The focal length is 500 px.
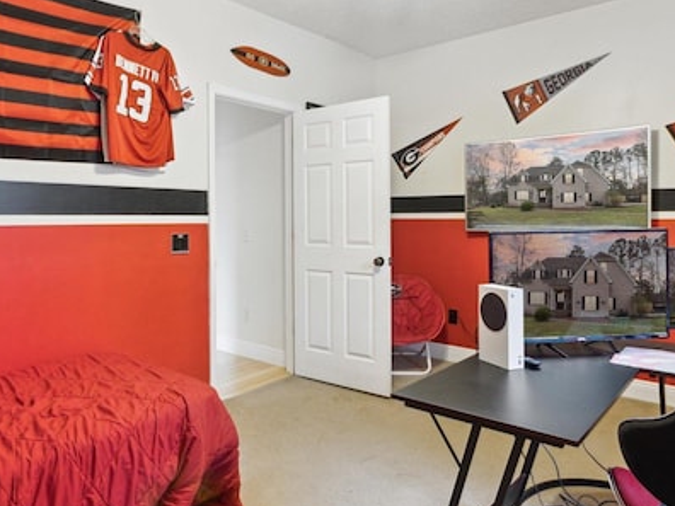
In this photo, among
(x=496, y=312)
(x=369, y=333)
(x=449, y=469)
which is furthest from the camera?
(x=369, y=333)

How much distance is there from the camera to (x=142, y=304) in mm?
2840

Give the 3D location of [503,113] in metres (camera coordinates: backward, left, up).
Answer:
(-4.03, -1.30, 1.13)

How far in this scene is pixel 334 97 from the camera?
4.23 m

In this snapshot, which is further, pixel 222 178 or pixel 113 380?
pixel 222 178

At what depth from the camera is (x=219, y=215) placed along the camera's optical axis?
457 cm

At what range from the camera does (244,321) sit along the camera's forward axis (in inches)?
175

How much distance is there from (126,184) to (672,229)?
350cm

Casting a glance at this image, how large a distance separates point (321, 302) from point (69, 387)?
6.78 ft

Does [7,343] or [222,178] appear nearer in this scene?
[7,343]

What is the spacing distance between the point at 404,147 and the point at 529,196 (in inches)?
46.0

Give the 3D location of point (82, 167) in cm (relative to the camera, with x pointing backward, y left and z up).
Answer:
(-251, 138, 46)

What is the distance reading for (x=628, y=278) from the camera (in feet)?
7.16

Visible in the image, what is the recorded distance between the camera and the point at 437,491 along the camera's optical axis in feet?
8.03

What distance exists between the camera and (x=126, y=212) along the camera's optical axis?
273cm

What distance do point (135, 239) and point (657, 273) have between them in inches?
100.0

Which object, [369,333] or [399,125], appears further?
[399,125]

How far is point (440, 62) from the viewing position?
429 cm

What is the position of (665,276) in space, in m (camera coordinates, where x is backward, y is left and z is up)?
(-2.16, -1.30, -0.08)

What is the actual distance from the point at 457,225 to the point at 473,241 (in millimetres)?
179

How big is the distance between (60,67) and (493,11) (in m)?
2.97

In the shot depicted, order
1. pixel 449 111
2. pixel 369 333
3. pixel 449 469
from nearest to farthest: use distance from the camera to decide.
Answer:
pixel 449 469, pixel 369 333, pixel 449 111

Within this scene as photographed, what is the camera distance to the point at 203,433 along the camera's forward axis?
6.54 ft
